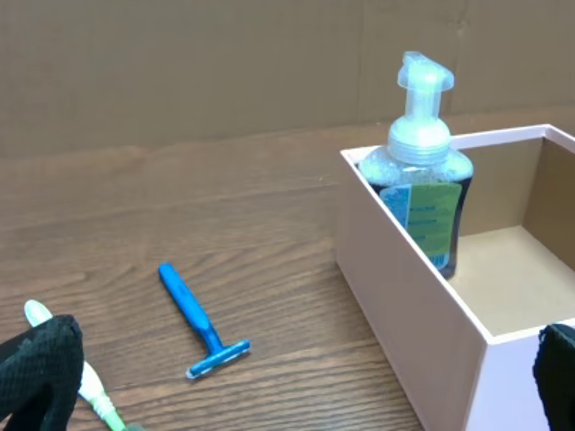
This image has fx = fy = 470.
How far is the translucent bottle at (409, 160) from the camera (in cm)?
32.5
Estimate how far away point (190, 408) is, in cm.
27.2
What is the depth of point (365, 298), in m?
0.331
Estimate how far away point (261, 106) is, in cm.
61.2
